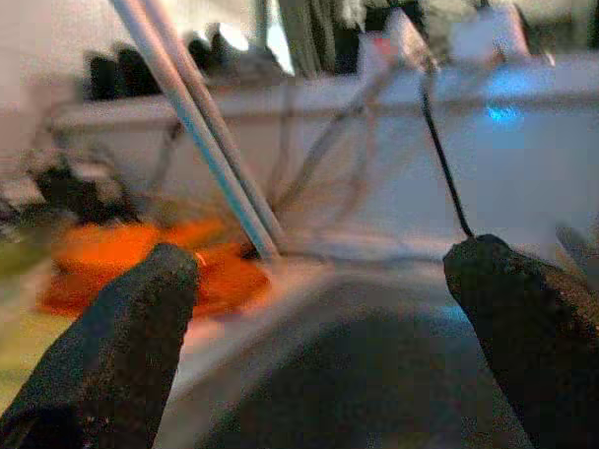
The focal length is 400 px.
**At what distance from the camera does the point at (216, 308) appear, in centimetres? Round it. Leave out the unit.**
35

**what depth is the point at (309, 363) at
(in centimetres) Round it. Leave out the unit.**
32

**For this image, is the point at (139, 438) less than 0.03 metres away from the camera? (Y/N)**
N

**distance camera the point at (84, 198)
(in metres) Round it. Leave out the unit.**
0.61

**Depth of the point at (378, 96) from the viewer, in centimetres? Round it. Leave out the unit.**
44

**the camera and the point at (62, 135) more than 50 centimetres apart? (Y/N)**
Y

